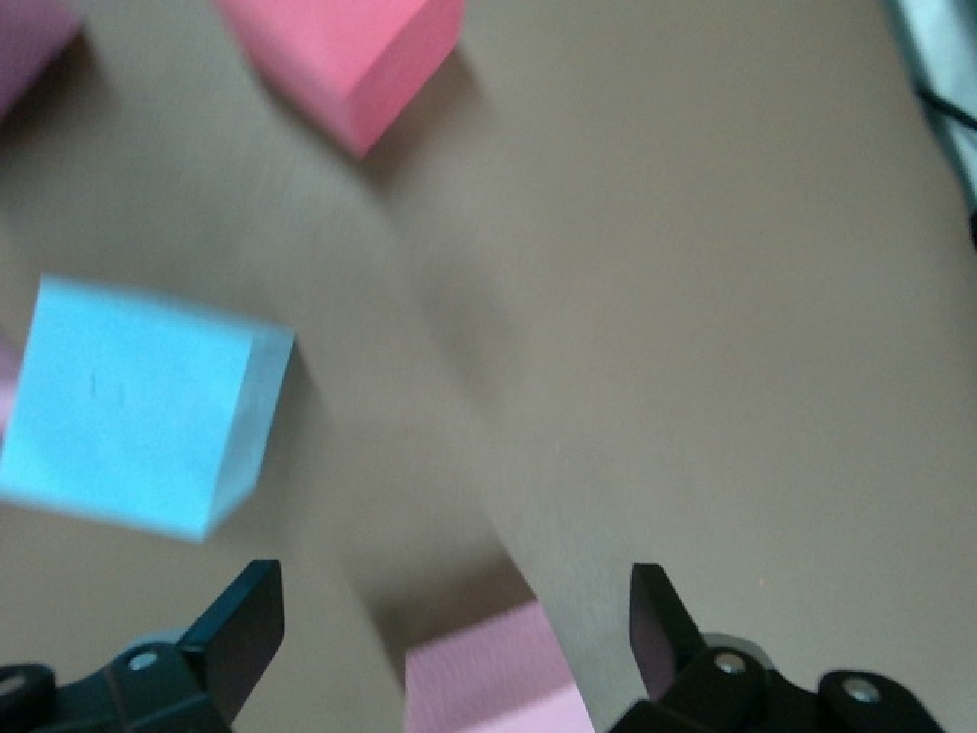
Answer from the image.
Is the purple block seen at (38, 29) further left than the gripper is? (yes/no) yes
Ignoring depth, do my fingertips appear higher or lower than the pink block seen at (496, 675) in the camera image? In the camera image, the fingertips appear higher than the pink block seen at (496, 675).
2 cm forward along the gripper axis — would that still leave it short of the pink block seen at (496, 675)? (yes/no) yes
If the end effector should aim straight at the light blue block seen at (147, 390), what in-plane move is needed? The lateral and vertical move bringing the gripper in line with the light blue block seen at (147, 390) is 9.0 cm to the left and 5.7 cm up.
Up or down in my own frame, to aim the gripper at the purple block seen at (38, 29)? To aim directly at the purple block seen at (38, 29), the end effector must shift, in its own frame, up.
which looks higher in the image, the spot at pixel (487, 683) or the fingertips In the image, the fingertips appear higher than the spot at pixel (487, 683).
